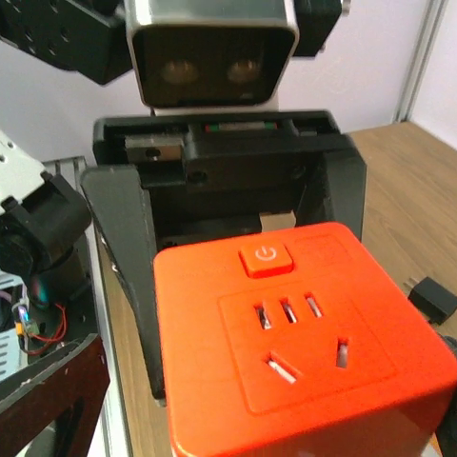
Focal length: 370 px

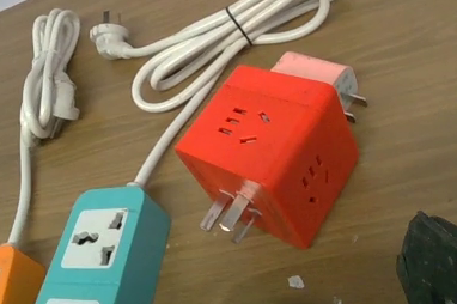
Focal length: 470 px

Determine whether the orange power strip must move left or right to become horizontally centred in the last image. Right
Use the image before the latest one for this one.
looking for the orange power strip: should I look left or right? Right
